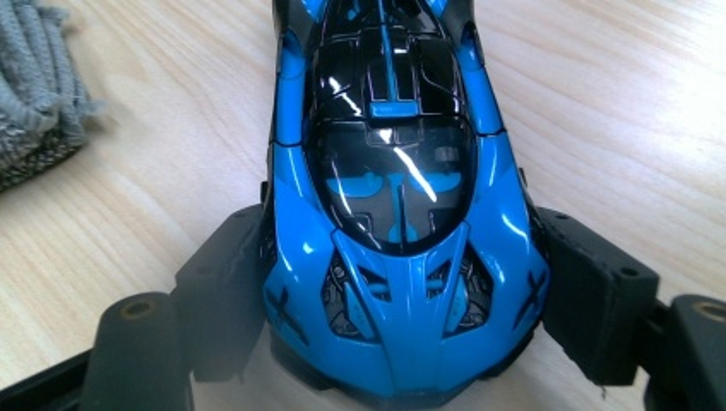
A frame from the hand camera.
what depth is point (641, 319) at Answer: It's roughly 0.063 meters from the lens.
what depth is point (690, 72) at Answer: It's roughly 0.140 meters from the lens.
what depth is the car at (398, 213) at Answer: It's roughly 0.073 meters from the lens.
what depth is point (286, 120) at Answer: It's roughly 0.081 meters from the lens.
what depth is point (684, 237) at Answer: It's roughly 0.111 meters from the lens.
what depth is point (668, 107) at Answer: It's roughly 0.132 meters from the lens.
